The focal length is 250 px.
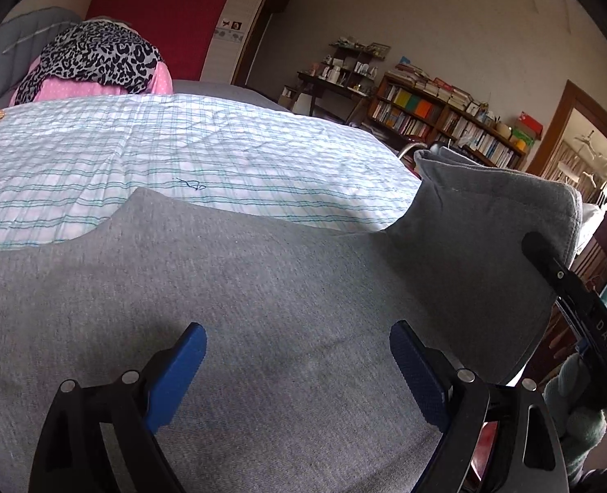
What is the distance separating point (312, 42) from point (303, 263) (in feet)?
14.12

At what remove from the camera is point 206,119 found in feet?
1.59

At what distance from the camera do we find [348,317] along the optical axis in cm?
18.3

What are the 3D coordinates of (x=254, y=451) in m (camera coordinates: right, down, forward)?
(-0.024, 0.102, 0.092)

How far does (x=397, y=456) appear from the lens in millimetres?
107

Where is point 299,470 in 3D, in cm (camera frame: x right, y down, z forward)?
(-0.1, 11.5, 9.1)

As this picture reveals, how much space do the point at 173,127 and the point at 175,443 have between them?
51.7 centimetres

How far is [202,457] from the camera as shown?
0.08m

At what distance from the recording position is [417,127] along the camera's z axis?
2.08 m

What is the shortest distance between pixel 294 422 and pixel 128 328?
0.11 m

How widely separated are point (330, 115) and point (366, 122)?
74.3cm

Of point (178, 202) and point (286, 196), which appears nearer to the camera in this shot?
point (178, 202)

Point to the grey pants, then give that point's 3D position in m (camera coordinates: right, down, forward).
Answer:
[220, 291], at (-0.056, 0.030, 0.160)

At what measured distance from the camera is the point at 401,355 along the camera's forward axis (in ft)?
0.31

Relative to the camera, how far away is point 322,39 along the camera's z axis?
284.2cm

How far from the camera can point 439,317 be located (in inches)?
8.50

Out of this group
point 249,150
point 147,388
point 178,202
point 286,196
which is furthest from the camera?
point 249,150
